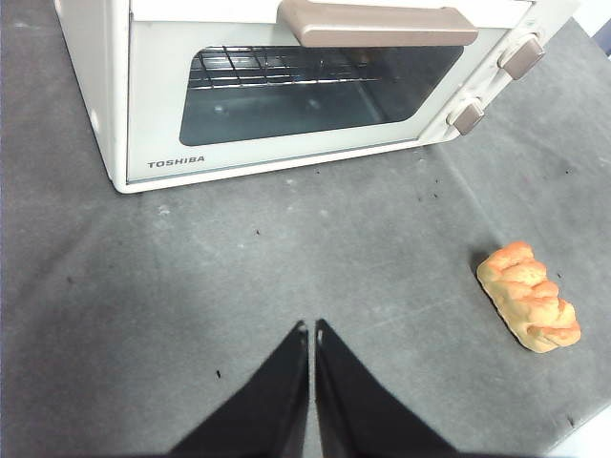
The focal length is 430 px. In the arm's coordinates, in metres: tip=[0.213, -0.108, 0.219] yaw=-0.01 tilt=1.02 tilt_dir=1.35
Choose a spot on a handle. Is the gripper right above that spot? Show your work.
Handle: at (319, 24)
Going straight down, the gripper lands at: (218, 439)
Gap right in the picture ≈ 0.003 m
Gap up in the picture ≈ 0.161 m
Picture right, in the arm's axes = (cos(yaw), sin(yaw)) = (cos(-0.01), sin(-0.01)) = (1.000, -0.010)
Picture up, in the arm's axes = (-sin(yaw), cos(yaw)) = (0.010, 1.000)
Move = gap right · picture right + gap up · picture up = 0.003 · (1.000, -0.010) + 0.161 · (0.010, 1.000) = (0.005, 0.161) m
New position = tip + move = (0.213, -0.108) + (0.005, 0.161) = (0.218, 0.053) m
Length of the move = √(0.005² + 0.161²) = 0.161 m
Lined up (within 0.02 m)? 0.161 ≥ 0.02, so no
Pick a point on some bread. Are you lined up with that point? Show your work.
Bread: at (541, 320)
Going straight down, the gripper lands at: (218, 439)
Gap right in the picture ≈ 0.270 m
Gap up in the picture ≈ 0.107 m
Picture right, in the arm's axes = (cos(yaw), sin(yaw)) = (cos(-0.01), sin(-0.01)) = (1.000, -0.010)
Picture up, in the arm's axes = (-sin(yaw), cos(yaw)) = (0.010, 1.000)
Move = gap right · picture right + gap up · picture up = 0.270 · (1.000, -0.010) + 0.107 · (0.010, 1.000) = (0.271, 0.104) m
New position = tip + move = (0.213, -0.108) + (0.271, 0.104) = (0.484, -0.004) m
Length of the move = √(0.271² + 0.104²) = 0.290 m
Lined up (within 0.02 m)? 0.290 ≥ 0.02, so no
